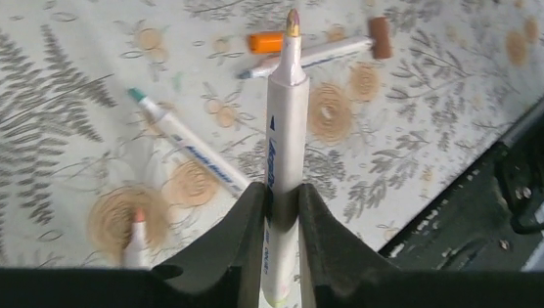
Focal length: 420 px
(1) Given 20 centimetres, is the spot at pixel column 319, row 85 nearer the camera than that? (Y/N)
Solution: N.
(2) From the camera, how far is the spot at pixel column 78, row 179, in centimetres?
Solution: Approximately 20.9 centimetres.
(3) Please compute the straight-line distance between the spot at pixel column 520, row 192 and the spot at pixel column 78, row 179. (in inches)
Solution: My estimate is 14.9 inches.
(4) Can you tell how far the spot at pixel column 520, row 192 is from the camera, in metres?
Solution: That's 0.393 metres.
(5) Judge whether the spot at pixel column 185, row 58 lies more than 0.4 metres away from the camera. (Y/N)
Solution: N.
